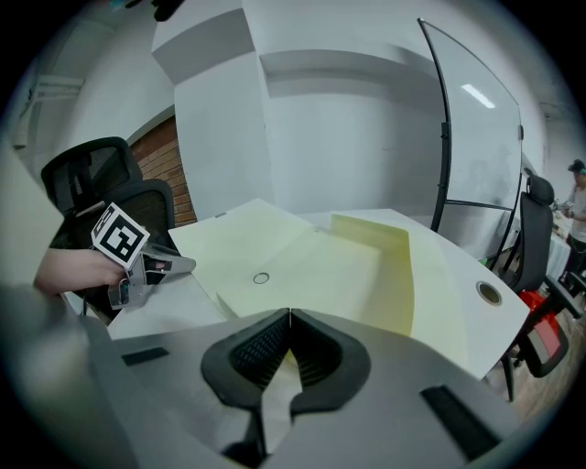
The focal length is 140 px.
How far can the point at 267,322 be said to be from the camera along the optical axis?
8.0 centimetres

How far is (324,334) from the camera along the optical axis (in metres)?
0.066

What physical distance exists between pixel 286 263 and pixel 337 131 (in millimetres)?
673

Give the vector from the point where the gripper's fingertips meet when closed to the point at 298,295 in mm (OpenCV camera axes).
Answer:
(15, 32, 94)

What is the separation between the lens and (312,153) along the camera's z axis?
23.88 inches

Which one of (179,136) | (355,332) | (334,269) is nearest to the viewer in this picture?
(355,332)

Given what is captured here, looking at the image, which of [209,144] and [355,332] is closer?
[355,332]

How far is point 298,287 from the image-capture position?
0.703 ft

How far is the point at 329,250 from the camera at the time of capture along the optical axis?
293 millimetres

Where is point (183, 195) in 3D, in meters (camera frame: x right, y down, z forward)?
(-0.670, -0.268, 0.697)

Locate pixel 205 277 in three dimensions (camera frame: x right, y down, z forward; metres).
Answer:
(-0.172, 0.074, 0.240)

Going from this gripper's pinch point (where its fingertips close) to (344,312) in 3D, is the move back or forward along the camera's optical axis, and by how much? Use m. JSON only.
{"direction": "forward", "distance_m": 0.061}

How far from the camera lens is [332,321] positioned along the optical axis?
0.259 feet

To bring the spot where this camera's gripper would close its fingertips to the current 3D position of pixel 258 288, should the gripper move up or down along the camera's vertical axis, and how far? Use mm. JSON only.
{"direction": "down", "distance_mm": 28}

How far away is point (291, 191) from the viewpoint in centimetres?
69.6

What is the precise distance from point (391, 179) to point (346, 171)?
0.269m

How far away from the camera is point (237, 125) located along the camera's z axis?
0.412 metres

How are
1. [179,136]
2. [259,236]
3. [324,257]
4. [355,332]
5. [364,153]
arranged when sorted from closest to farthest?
[355,332] → [324,257] → [259,236] → [179,136] → [364,153]

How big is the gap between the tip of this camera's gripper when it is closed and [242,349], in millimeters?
56

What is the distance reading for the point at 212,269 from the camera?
0.253m

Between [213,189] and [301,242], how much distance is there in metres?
0.465

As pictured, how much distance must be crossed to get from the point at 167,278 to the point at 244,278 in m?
0.199

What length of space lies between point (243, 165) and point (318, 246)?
43.0 centimetres

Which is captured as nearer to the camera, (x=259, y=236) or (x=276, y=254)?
(x=276, y=254)

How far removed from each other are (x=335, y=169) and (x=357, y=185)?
0.475 feet

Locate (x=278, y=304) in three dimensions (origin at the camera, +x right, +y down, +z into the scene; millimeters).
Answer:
(-20, 93, 185)

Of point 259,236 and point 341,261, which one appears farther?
point 259,236
